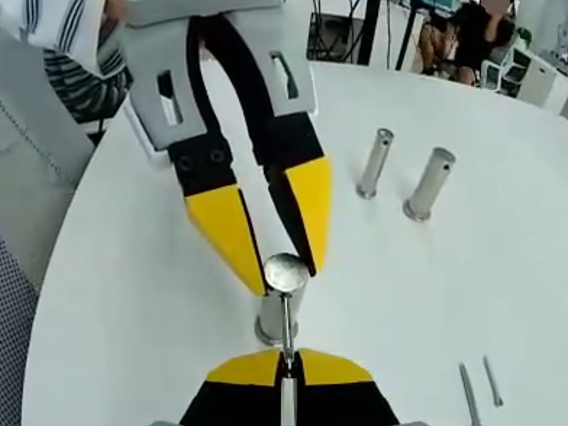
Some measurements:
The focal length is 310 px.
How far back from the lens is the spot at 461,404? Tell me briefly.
14.0 centimeters.
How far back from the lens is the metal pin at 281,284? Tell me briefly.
12.2 centimeters.
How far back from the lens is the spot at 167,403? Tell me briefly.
13.4 centimeters.
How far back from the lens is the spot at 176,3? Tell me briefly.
9.7 centimeters.
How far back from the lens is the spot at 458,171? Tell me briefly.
30.9 centimeters.
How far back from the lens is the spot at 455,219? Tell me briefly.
25.3 centimeters.
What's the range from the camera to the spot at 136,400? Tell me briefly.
About 13.1 centimeters from the camera.
